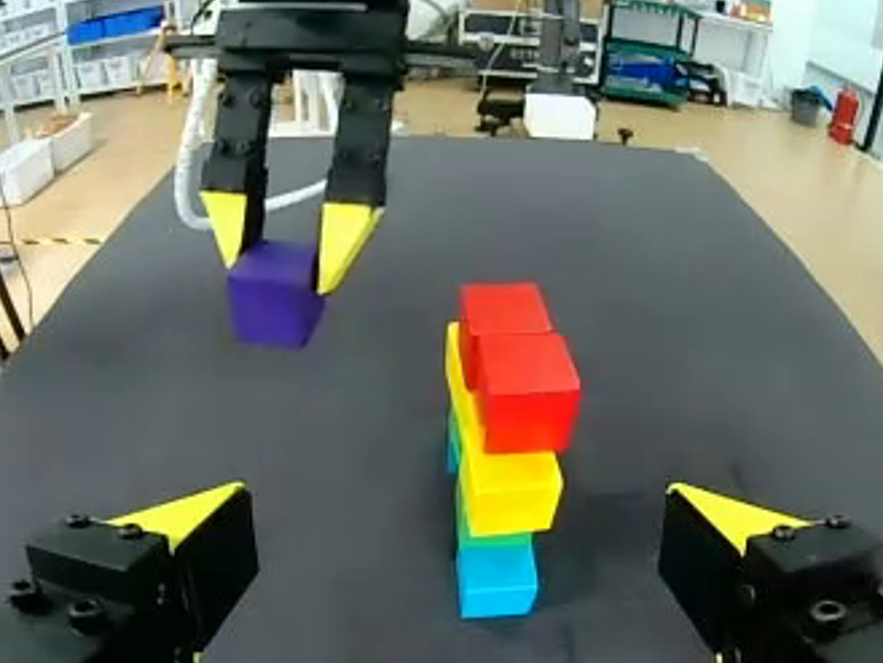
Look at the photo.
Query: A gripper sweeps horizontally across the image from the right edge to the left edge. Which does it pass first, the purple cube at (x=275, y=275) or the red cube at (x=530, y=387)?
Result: The red cube
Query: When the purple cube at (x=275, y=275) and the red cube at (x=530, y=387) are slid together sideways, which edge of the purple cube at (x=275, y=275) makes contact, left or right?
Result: Right
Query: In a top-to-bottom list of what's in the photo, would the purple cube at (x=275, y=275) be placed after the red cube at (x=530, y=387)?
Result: No
